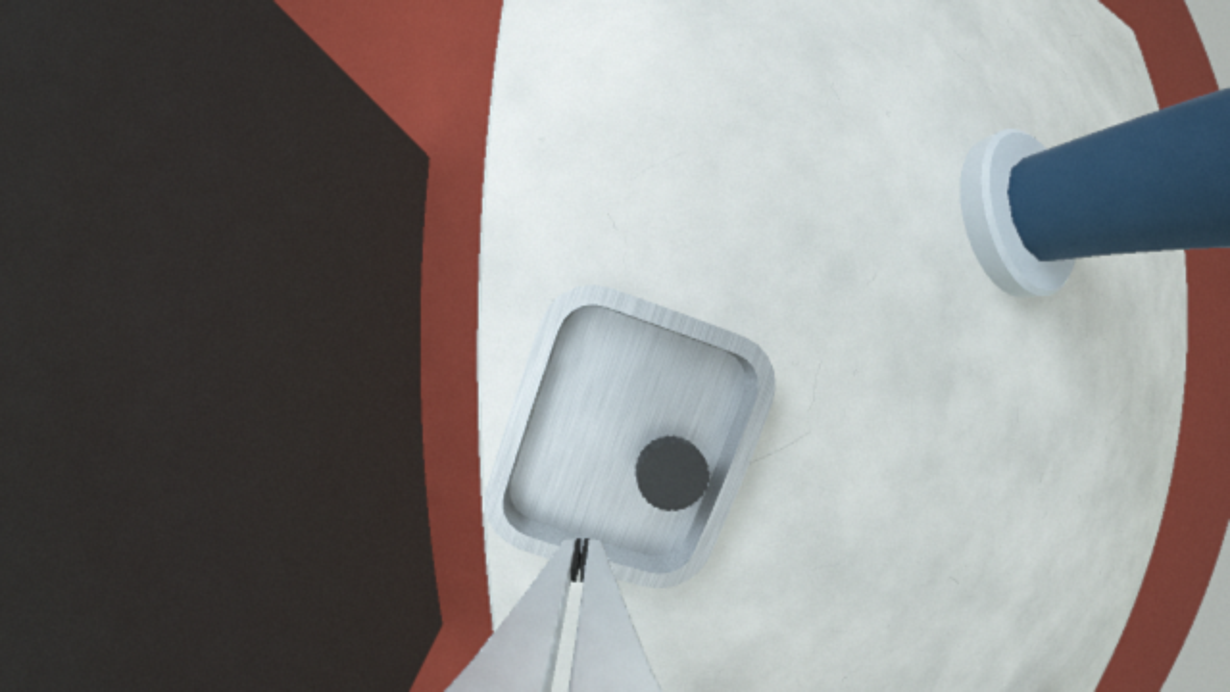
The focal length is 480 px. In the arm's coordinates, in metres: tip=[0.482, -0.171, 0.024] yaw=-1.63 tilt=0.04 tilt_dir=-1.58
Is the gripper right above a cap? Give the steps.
Cap: pixel (671, 473)
Going straight down, the gripper lands at: (587, 479)
Offset right in the picture ≈ 0.032 m
Offset up in the picture ≈ 0.006 m
Picture right, in the arm's axes = (cos(yaw), sin(yaw)) = (cos(-1.63), sin(-1.63)) = (-0.059, -0.998)
Picture up, in the arm's axes = (-sin(yaw), cos(yaw)) = (0.998, -0.059)
Move = offset right × picture right + offset up × picture up = 0.032 × (-0.059, -0.998) + 0.006 × (0.998, -0.059) = (0.004, -0.032) m
Target = tip + move = (0.482, -0.171) + (0.004, -0.032) = (0.486, -0.203) m
Distance to move = √(0.004² + (-0.032)²) = 0.032 m
Lined up (within 0.02 m)? 0.032 ≥ 0.02, so no
